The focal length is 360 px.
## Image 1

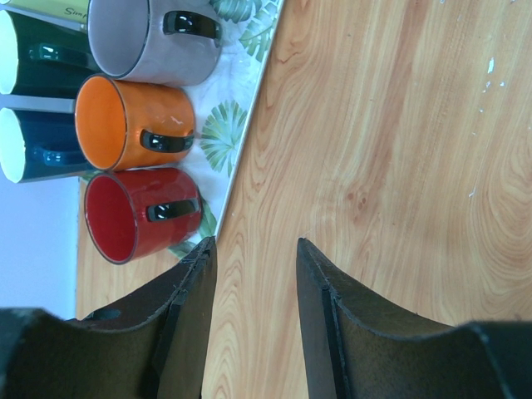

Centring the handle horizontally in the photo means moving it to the right.
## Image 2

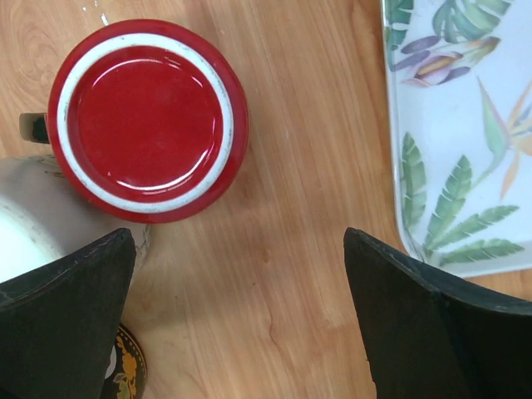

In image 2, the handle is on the left.
